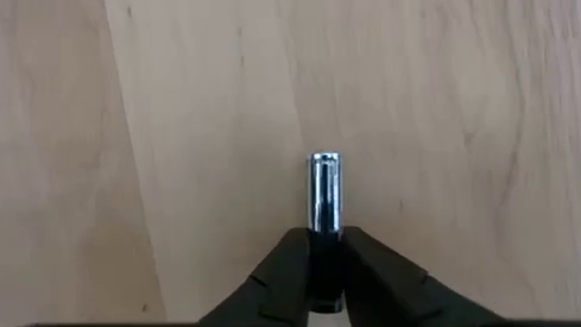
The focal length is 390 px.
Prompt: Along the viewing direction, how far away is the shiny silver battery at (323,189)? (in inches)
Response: Seen from the camera, the shiny silver battery at (323,189) lies at a depth of 3.2 in.

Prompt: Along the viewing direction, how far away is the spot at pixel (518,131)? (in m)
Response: The z-distance from the camera to the spot at pixel (518,131) is 0.087 m.

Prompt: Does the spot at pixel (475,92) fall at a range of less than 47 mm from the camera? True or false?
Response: False

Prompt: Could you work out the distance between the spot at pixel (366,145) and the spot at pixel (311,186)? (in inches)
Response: Measured in 3D, the distance from the spot at pixel (366,145) to the spot at pixel (311,186) is 0.6 in.

